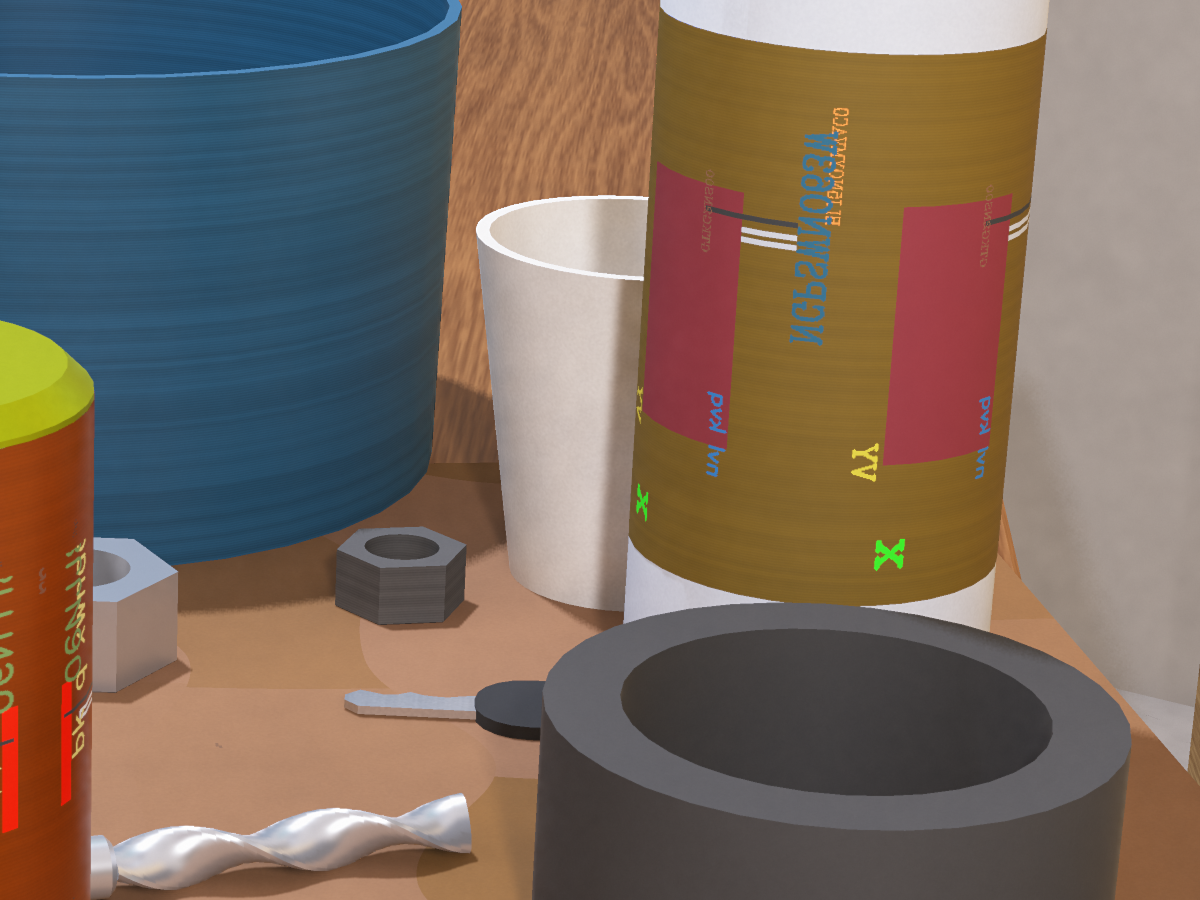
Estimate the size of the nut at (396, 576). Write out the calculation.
Actual span: about 2.9 cm
Opposite edges: (336, 576), (464, 576)
Apparent span = 464 - 336 = 128 px
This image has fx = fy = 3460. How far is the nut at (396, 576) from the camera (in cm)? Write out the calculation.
Distance from the camera = focal length * actual span / apparent span = 3460 * 2.9 / 128 = 78.4 cm
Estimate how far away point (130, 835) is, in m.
0.656
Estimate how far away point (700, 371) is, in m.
0.676
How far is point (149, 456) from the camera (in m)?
0.784
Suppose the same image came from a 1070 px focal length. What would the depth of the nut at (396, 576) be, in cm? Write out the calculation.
Distance from the camera = focal length * actual span / apparent span = 1070 * 2.9 / 128 = 24.2 cm
